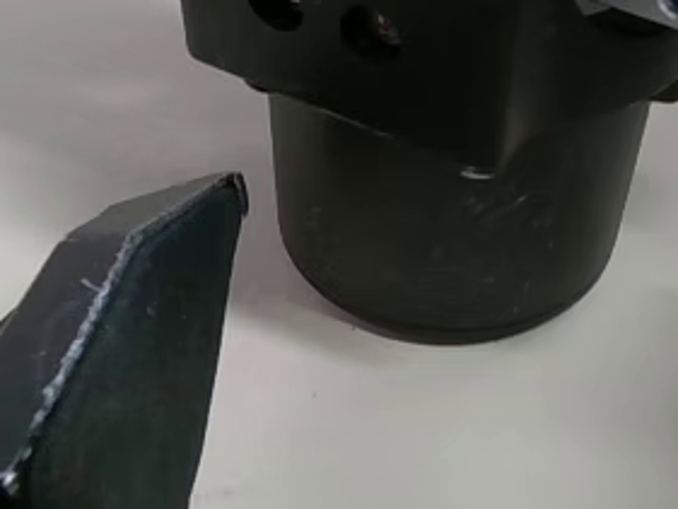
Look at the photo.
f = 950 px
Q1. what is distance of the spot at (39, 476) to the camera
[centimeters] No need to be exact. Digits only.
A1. 6

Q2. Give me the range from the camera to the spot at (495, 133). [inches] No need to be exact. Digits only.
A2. 3

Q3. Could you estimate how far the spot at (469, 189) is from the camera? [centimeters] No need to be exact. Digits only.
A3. 10

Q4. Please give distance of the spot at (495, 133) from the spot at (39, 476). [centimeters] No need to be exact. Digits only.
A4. 4

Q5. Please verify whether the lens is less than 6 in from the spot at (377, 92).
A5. yes

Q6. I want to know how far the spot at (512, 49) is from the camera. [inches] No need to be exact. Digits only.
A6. 3

